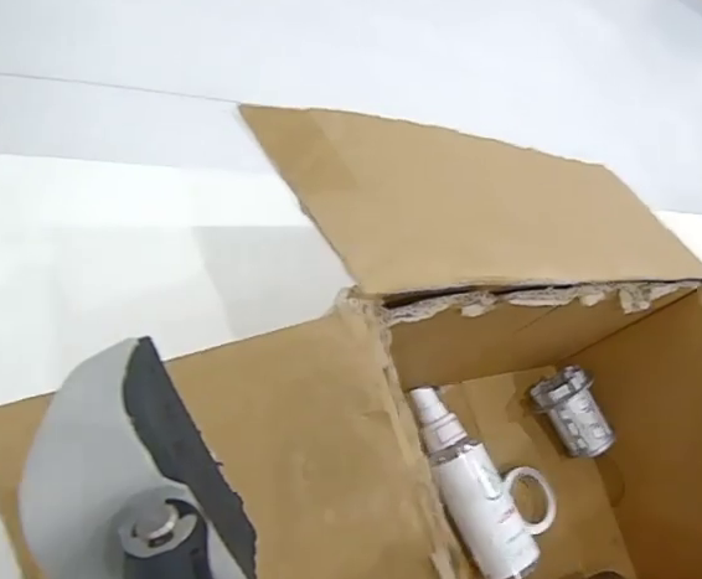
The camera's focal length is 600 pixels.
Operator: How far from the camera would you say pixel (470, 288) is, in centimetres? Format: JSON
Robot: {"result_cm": 25.2}
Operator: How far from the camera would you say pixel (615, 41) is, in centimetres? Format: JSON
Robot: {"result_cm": 285.9}
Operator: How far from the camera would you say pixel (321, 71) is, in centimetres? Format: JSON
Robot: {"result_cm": 160.1}
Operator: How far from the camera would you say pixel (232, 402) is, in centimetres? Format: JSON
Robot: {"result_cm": 20.4}
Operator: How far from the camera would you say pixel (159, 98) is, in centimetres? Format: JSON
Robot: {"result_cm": 131.4}
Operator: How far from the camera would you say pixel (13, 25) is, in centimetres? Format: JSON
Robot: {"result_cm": 122.3}
